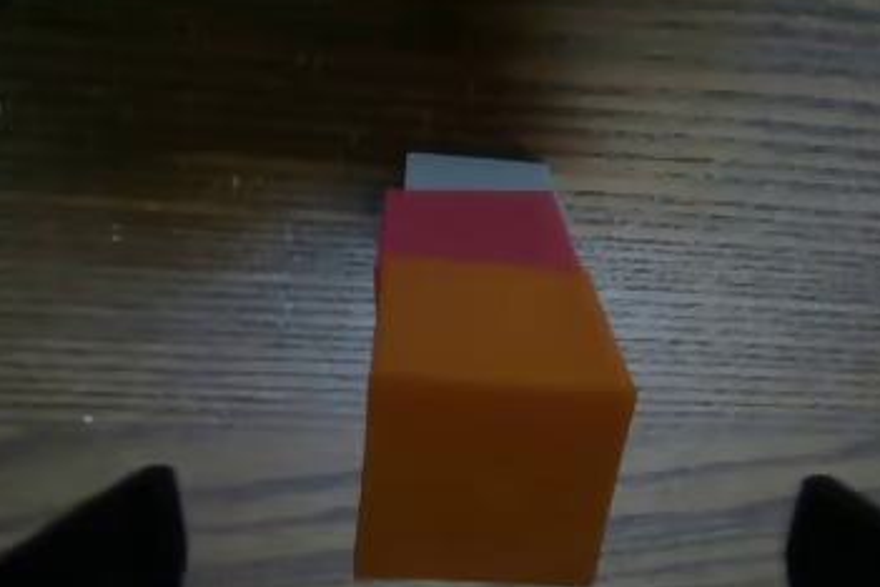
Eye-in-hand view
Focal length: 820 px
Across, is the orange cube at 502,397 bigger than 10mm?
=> yes
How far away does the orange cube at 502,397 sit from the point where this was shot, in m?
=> 0.081
